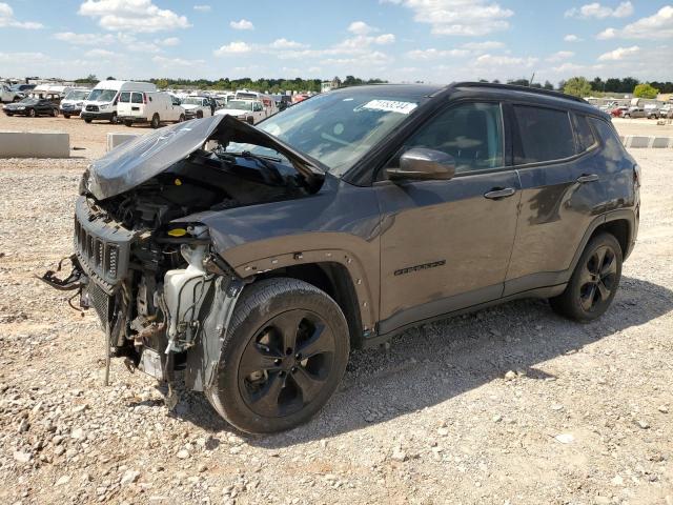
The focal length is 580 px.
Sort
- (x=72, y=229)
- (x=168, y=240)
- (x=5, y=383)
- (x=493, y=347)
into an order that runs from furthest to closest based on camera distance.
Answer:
1. (x=72, y=229)
2. (x=493, y=347)
3. (x=5, y=383)
4. (x=168, y=240)

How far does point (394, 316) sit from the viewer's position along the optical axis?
3.50 metres

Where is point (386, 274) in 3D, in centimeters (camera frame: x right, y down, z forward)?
(29, 13, 334)

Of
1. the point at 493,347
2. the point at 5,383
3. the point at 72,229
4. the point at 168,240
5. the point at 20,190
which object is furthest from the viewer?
the point at 20,190

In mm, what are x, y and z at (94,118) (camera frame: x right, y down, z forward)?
(-11859, -6560, 28156)

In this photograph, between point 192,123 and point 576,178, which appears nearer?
point 192,123

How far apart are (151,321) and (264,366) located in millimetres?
612

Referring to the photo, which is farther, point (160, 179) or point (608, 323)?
point (608, 323)

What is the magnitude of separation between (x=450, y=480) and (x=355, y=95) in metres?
2.67

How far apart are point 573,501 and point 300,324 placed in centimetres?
161

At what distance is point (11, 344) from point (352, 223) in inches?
98.2

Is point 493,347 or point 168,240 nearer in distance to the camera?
point 168,240

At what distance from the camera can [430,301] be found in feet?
12.0

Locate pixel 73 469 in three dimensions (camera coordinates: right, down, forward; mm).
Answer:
(-1252, 1032, 2734)

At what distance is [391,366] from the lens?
3.99 meters

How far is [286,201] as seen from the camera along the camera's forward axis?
302 cm

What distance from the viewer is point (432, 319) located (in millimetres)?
3764

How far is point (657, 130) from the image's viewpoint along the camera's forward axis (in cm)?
4238

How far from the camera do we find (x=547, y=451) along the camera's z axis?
124 inches

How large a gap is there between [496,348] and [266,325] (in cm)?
217

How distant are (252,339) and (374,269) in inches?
32.5

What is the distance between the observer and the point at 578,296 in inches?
189

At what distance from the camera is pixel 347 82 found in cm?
522
